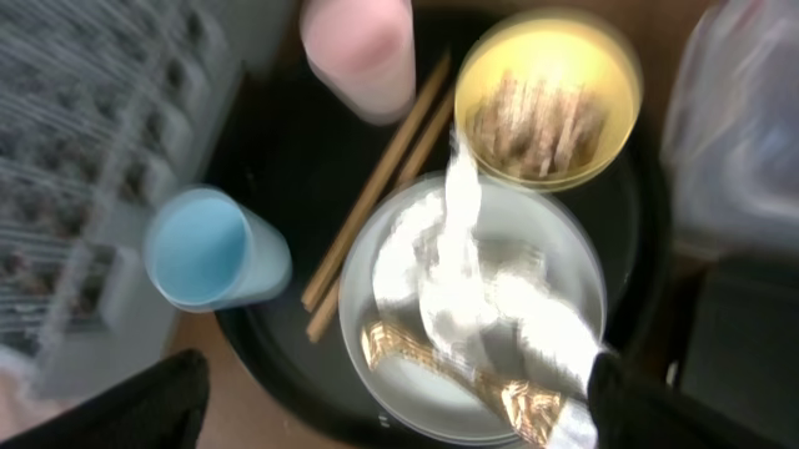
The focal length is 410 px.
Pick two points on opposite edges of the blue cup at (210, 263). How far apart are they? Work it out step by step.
Actual span: about 7.7 cm
Edges: (180, 308), (248, 210)
Span in the image = sqrt((248 - 180)^2 + (308 - 210)^2) = 119 px
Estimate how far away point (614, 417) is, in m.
0.08
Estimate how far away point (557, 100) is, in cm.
31.4
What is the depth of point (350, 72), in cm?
28.7
